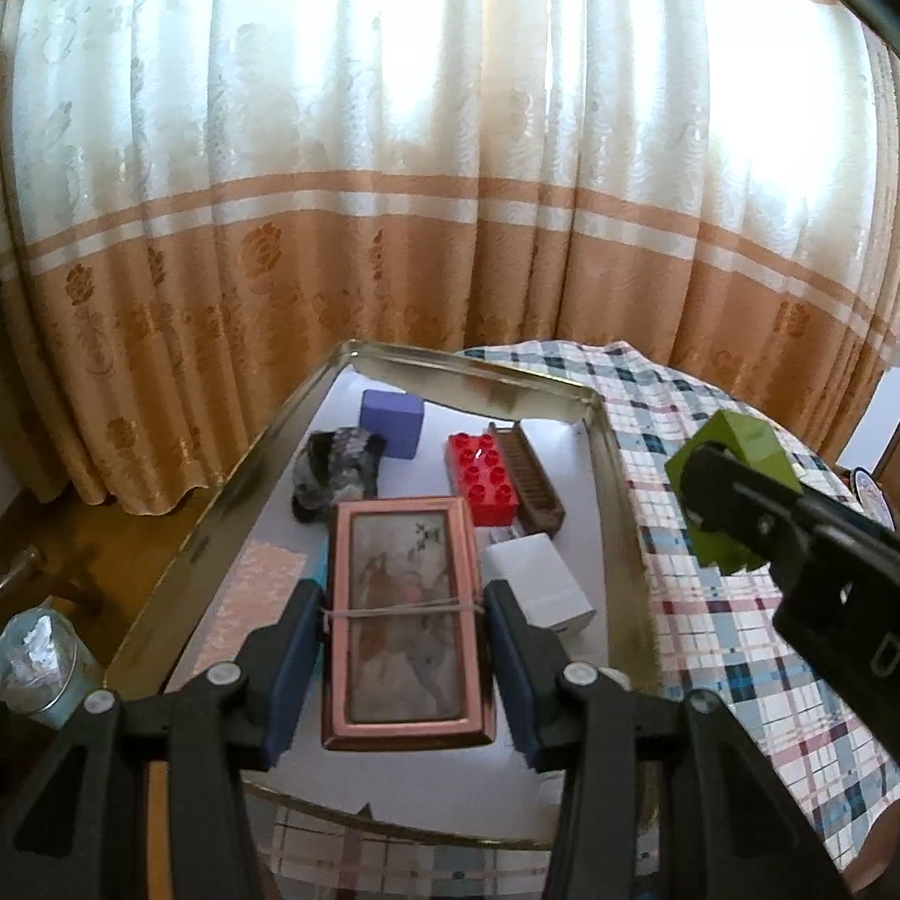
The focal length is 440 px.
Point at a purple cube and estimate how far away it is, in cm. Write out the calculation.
Pixel: (391, 422)
Edge pixels: (386, 457), (394, 391)
Apparent size = √((394 - 386)² + (457 - 391)²) = 66 px
Actual size ≈ 4.3 cm
Depth = focal length · actual size / apparent size = 440 · 4.3 / 66 = 28.7 cm
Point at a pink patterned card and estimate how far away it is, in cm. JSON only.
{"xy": [261, 578], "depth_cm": 15.9}
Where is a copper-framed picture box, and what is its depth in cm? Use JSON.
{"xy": [407, 621], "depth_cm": 10.5}
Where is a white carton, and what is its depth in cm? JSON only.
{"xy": [537, 582], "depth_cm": 19.1}
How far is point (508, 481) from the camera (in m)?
0.249
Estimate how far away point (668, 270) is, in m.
0.464
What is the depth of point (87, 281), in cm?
59.1
